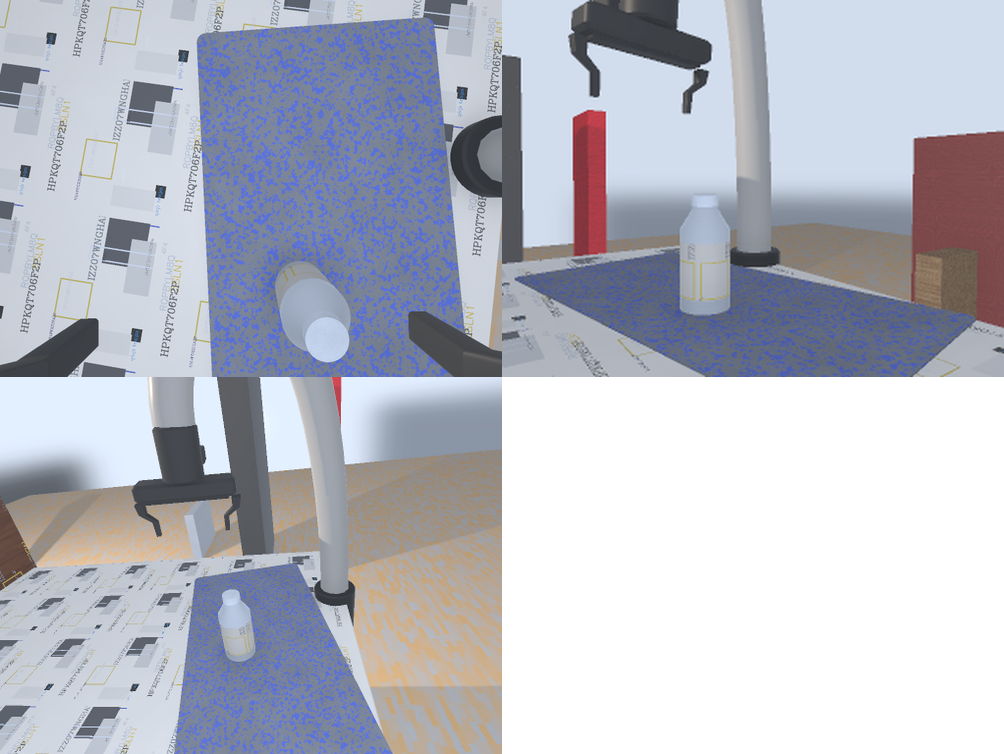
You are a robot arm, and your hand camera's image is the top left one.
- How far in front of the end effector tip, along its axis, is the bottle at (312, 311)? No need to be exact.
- That'd be 0.11 m.
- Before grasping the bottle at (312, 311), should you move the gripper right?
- yes
